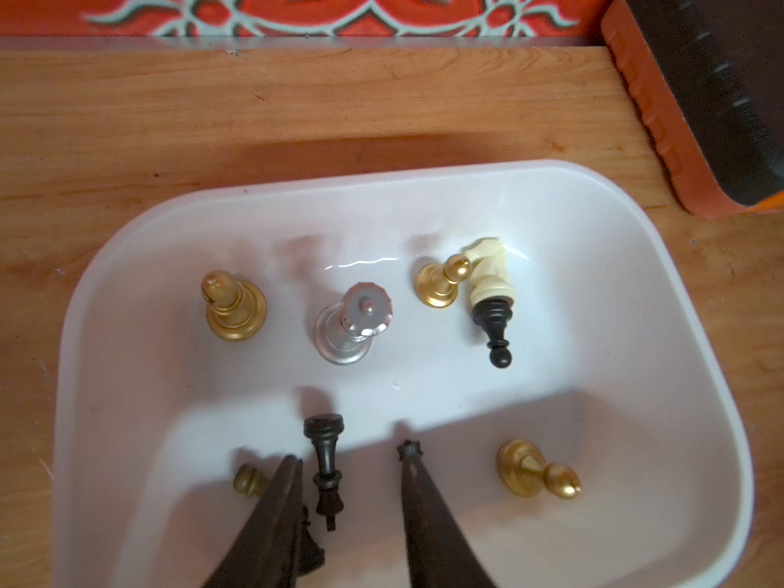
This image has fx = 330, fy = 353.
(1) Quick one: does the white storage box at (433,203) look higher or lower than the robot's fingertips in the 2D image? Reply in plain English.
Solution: The white storage box at (433,203) is higher in the 2D image.
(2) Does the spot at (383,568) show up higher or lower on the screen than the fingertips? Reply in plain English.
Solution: In the image, the spot at (383,568) appears lower than the fingertips.
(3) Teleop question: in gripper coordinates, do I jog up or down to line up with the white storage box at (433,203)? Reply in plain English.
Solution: For pointing at the white storage box at (433,203), the required vertical shift in the gripper's own frame is up.
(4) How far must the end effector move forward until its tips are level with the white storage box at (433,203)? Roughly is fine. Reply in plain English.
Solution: The fingertips would draw level with the white storage box at (433,203) after a forward move of 9 centimeters.
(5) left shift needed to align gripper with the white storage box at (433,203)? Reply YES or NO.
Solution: NO
